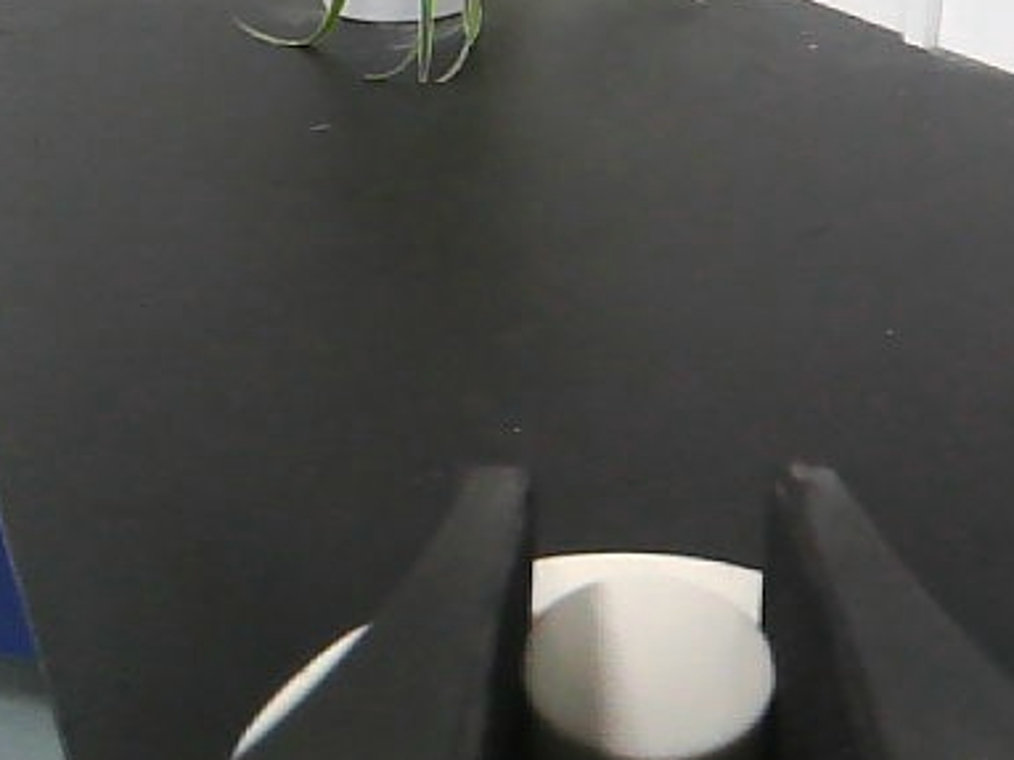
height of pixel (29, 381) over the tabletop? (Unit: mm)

0

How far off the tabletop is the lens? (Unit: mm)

327

